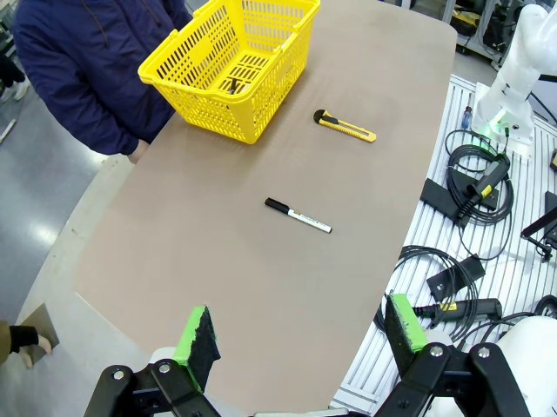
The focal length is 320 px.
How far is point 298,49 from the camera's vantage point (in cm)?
61.1

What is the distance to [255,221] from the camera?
0.598m

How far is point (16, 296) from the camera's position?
1.517m

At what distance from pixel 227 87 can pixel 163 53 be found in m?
0.207

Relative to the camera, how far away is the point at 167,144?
2.267 ft

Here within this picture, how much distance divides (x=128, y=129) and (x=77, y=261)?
3.627 ft

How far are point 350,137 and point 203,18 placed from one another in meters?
0.430

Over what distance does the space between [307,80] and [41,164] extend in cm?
221.9

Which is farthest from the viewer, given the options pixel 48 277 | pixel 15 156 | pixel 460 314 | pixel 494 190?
pixel 15 156

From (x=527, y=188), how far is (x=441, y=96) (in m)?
0.390

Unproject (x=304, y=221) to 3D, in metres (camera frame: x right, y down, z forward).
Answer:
(0.050, 0.017, 0.584)

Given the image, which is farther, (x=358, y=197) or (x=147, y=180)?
(x=147, y=180)

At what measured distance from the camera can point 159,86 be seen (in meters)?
0.530

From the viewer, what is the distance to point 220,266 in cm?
57.1

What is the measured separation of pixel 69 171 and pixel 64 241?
1.752ft

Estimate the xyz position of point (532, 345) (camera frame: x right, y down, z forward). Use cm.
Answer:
(47.1, 24.7, 40.5)

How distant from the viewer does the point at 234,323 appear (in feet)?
1.732

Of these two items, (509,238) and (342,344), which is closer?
(342,344)

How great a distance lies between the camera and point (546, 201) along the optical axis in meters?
0.682

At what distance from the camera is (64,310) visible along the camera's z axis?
1437 millimetres

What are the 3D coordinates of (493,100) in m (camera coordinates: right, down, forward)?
(0.629, -0.325, 0.724)

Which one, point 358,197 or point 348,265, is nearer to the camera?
point 348,265

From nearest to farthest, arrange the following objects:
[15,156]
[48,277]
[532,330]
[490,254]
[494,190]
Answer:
[532,330], [490,254], [494,190], [48,277], [15,156]
